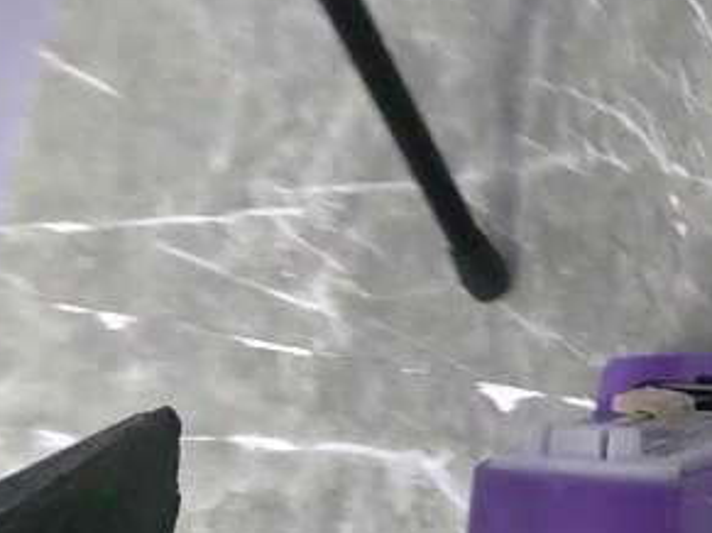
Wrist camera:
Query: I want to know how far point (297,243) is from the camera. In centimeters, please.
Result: approx. 45.9 centimeters
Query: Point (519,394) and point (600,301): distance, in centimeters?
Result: approx. 4.6 centimeters
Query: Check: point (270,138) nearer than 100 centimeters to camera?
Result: yes
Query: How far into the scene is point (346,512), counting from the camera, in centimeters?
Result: approx. 42.0 centimeters
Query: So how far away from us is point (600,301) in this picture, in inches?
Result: approx. 15.1 inches
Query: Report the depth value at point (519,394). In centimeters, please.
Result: approx. 39.3 centimeters
